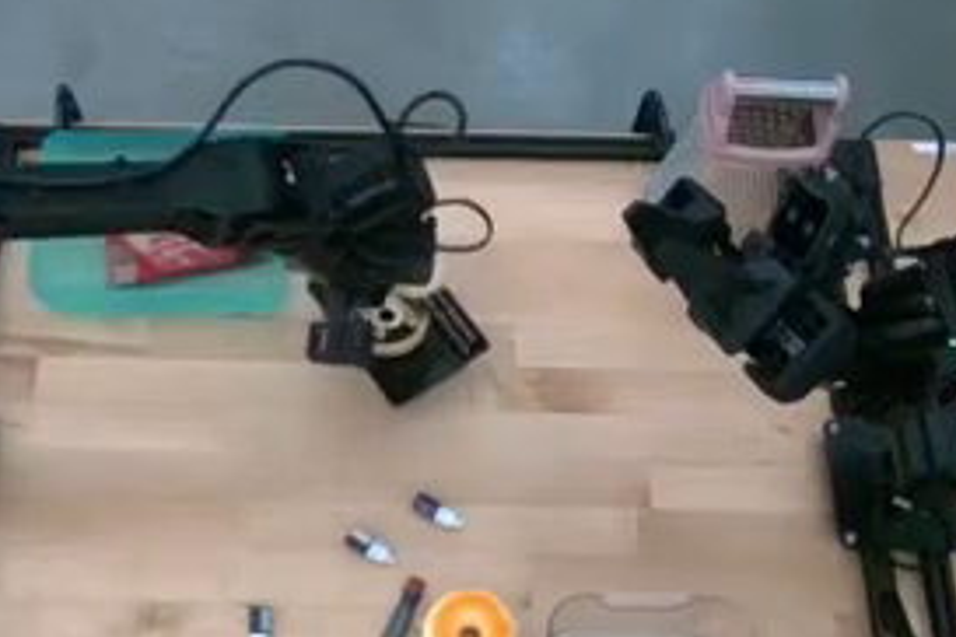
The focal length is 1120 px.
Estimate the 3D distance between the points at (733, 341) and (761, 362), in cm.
2.6
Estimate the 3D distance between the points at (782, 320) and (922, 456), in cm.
35.7
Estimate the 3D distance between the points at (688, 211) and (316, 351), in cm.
33.8
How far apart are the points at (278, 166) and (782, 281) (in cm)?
34.6
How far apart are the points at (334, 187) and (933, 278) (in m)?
0.395
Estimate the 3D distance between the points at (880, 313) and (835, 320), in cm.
10.0
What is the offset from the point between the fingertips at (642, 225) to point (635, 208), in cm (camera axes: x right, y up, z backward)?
0.0, 1.2, -2.0
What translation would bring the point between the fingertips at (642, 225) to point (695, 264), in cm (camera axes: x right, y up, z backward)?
2.6, -2.3, 1.7
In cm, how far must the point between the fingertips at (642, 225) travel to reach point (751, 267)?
6.7
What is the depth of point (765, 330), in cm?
64.5
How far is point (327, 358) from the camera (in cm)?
91.3
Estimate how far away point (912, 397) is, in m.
0.729
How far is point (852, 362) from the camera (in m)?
0.720
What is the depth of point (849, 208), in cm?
65.9
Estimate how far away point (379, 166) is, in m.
0.795
